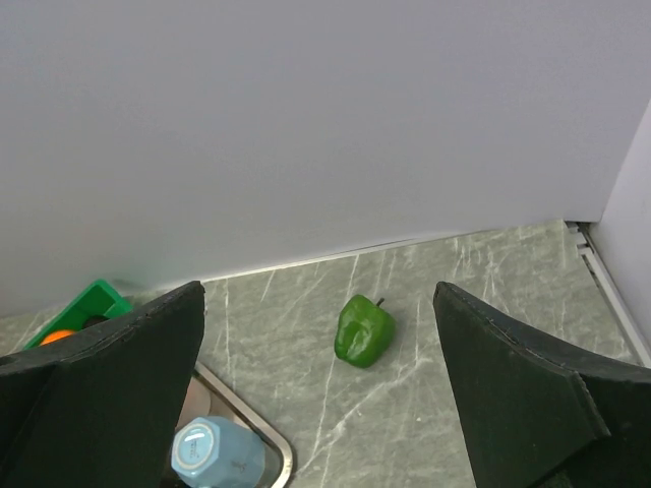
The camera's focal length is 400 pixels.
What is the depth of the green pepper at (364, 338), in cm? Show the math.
True size ≈ 8.7 cm
Edges: (359, 366), (371, 302)
Size in the image = √((371 − 359)² + (366 − 302)²) = 65 px
Distance = focal length × true size / size in the image = 400 × 8.7 / 65 = 53.5 cm
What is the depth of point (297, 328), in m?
0.624
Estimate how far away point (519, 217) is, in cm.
61.4
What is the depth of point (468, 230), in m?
0.642
